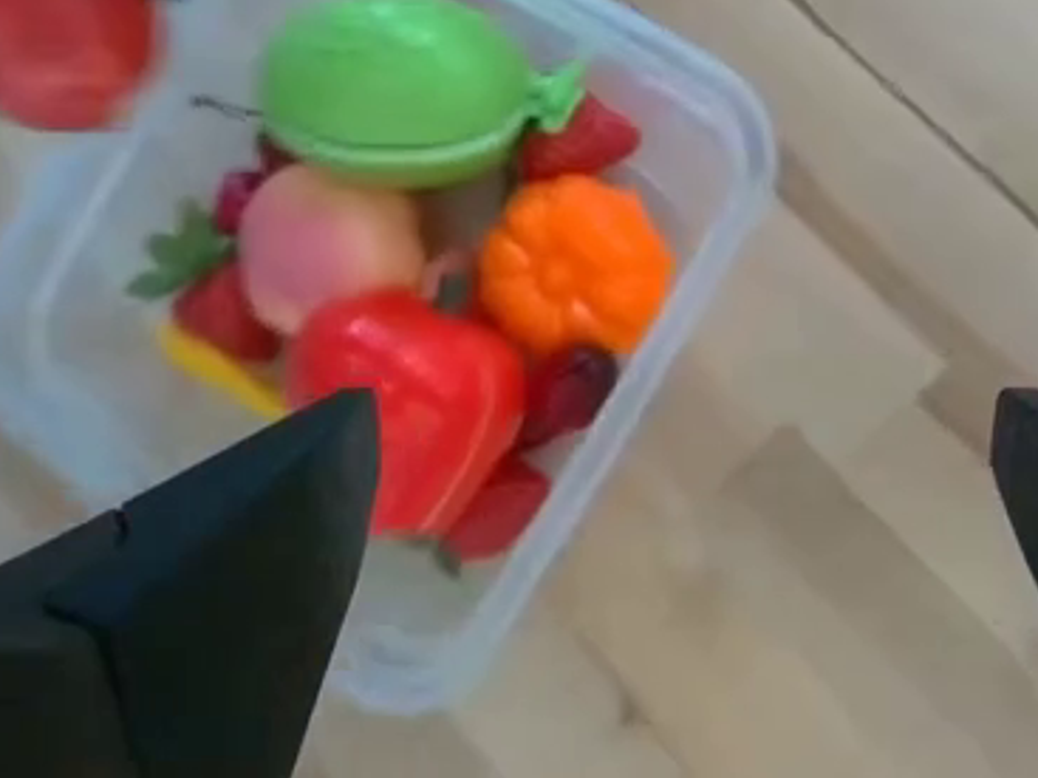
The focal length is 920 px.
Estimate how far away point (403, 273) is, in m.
0.253
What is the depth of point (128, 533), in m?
0.069
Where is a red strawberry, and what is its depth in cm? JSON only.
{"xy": [595, 142], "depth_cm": 25.4}
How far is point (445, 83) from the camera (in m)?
0.232
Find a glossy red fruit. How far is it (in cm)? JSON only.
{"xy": [38, 15], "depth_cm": 16.2}
